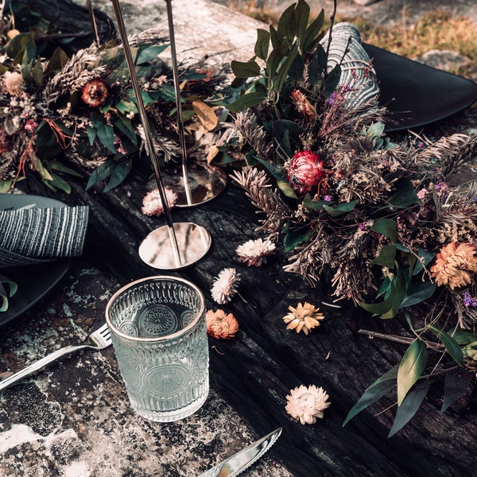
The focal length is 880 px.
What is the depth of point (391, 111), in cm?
117.5
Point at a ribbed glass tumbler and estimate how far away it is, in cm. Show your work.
Location: (161, 346)
Endpoints: (150, 277), (172, 419)
Size in pixels = √((172 - 150)² + (419 - 277)²) = 144 px
Physical size ≈ 13.2 cm
Distance = focal length × physical size / size in pixels = 880 × 13.2 / 144 = 80.7 cm
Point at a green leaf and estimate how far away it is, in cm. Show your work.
Location: (411, 368)
Endpoints: (397, 405), (421, 339)
Size in pixels = √((421 - 397)² + (405 - 339)²) = 70 px
Physical size ≈ 6.4 cm
Distance = focal length × physical size / size in pixels = 880 × 6.4 / 70 = 80.5 cm
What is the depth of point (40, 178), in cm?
116.0
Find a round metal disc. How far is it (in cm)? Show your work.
Location: (168, 253)
Endpoints: (139, 254), (210, 238)
Size in pixels = √((210 - 139)² + (254 - 238)²) = 73 px
Physical size ≈ 8.4 cm
Distance = focal length × physical size / size in pixels = 880 × 8.4 / 73 = 101.3 cm
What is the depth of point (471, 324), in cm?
84.6
